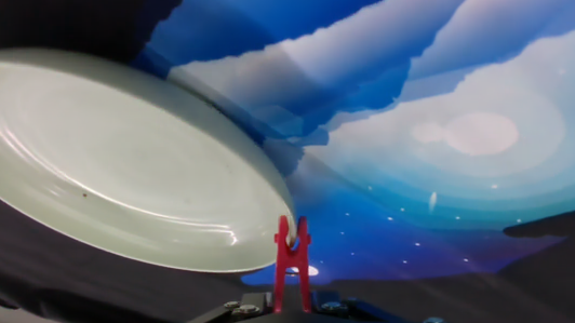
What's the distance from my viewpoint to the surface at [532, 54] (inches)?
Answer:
6.7 inches
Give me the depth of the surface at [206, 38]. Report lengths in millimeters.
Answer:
197 millimeters
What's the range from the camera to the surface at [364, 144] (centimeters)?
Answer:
23.1 centimeters
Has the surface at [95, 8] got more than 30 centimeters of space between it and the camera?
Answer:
nope
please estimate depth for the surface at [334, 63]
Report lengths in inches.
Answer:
7.6 inches
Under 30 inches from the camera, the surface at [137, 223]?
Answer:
yep
